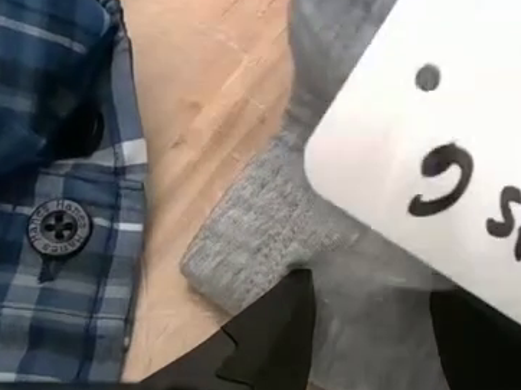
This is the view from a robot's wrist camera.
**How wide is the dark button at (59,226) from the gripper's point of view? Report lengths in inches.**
0.5 in

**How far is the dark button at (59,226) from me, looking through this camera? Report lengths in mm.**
105 mm

